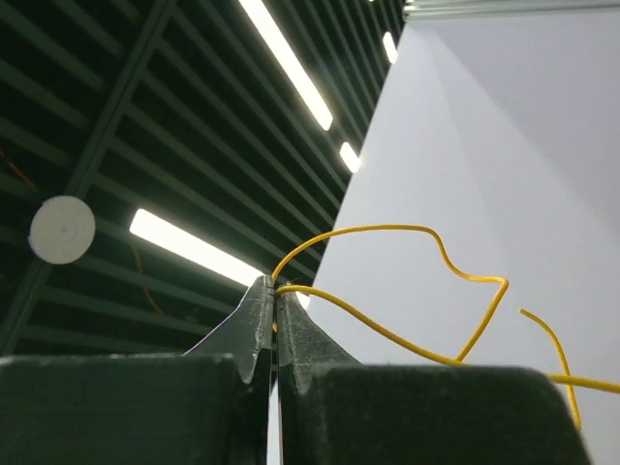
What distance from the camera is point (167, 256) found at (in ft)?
6.174

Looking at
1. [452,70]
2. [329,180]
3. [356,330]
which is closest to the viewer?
[356,330]

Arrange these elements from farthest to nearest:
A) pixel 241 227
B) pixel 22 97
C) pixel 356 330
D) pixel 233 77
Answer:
pixel 241 227, pixel 233 77, pixel 22 97, pixel 356 330

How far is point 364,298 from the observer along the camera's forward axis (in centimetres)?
75.0

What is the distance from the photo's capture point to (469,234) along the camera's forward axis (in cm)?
71.7

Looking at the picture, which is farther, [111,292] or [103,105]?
[111,292]

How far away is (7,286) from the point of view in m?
1.276

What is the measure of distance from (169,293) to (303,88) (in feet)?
4.795

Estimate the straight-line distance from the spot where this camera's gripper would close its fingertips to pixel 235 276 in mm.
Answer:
2243

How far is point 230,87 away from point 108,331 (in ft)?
4.123

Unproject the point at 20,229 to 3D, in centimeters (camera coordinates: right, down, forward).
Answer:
(-93.9, -1.1, 128.0)

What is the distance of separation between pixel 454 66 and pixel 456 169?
218mm

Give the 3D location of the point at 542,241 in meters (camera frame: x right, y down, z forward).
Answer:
(0.358, 0.014, 0.671)

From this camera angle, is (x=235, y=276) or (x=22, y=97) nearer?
(x=22, y=97)

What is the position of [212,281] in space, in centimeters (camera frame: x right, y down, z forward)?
(-52.5, 26.2, 221.1)

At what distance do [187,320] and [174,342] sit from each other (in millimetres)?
126

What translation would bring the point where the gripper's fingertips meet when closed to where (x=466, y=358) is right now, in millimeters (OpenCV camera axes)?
(251, 174, 509)

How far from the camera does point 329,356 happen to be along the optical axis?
82 millimetres

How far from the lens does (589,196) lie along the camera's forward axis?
26.25 inches

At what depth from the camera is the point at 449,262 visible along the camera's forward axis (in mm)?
711

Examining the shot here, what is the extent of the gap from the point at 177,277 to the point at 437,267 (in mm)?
1551

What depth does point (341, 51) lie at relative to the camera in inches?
111.78

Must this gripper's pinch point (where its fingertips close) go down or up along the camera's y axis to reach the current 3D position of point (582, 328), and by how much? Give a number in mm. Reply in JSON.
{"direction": "down", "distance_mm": 117}

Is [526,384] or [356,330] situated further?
[356,330]

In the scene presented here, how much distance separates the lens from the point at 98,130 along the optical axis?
4.633ft

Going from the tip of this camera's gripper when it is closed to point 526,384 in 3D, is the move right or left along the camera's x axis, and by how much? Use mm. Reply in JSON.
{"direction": "right", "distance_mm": 30}

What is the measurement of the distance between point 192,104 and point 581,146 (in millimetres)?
1571
